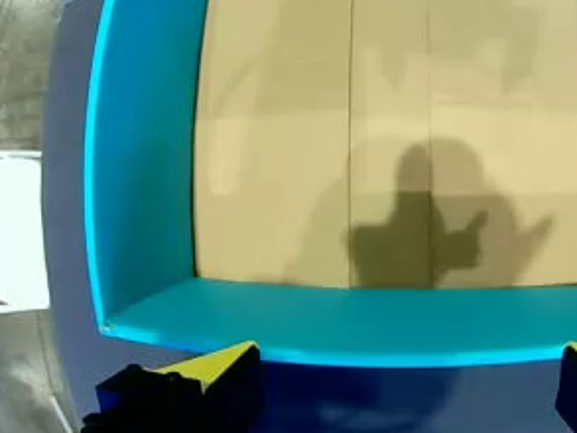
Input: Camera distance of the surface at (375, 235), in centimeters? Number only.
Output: 33.5
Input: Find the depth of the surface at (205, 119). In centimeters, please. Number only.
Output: 37.3
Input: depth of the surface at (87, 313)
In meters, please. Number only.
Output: 0.439
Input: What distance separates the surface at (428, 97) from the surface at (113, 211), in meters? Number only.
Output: 0.258
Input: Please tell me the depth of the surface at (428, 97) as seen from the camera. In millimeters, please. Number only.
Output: 316
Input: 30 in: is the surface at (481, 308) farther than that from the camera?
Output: Nope.
